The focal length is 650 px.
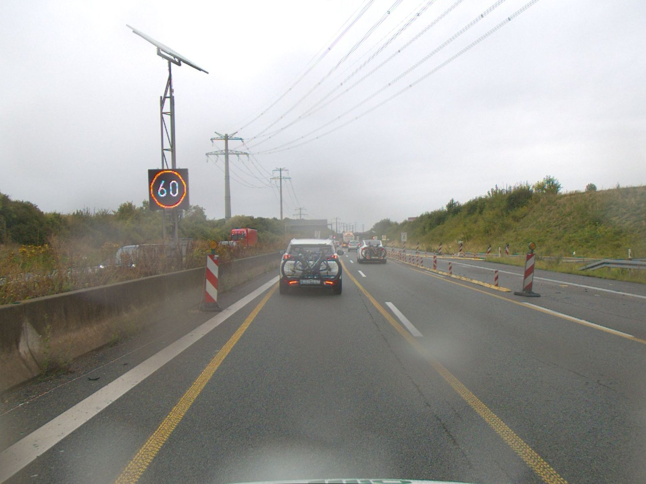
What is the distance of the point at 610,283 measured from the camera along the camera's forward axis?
23.8 metres

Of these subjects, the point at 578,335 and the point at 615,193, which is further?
the point at 615,193

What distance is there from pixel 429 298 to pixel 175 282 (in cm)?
713

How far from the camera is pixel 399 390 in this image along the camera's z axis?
6728 mm

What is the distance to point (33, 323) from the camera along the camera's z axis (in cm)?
728

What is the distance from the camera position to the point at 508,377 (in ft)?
24.6

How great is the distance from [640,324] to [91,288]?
9.91m

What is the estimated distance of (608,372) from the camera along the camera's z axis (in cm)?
776

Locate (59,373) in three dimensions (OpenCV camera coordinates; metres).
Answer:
(-2.95, 1.40, 7.31)

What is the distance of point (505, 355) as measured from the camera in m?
8.83

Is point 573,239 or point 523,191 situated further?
point 523,191

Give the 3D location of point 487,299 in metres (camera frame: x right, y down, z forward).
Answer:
(4.41, 1.48, 17.49)

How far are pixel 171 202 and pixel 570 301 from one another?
11186 mm

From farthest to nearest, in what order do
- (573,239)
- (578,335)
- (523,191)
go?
1. (523,191)
2. (573,239)
3. (578,335)

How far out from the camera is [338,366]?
8.03 metres

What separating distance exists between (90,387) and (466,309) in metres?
9.80

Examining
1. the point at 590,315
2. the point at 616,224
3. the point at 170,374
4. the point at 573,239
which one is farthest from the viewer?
the point at 573,239

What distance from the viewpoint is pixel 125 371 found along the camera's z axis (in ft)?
25.1

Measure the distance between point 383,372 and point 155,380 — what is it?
8.56ft

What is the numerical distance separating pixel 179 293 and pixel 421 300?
21.2ft

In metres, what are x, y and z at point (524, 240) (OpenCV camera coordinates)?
(20.98, -0.18, 67.85)

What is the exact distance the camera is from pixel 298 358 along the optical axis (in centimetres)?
856

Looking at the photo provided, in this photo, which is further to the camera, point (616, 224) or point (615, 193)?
point (615, 193)
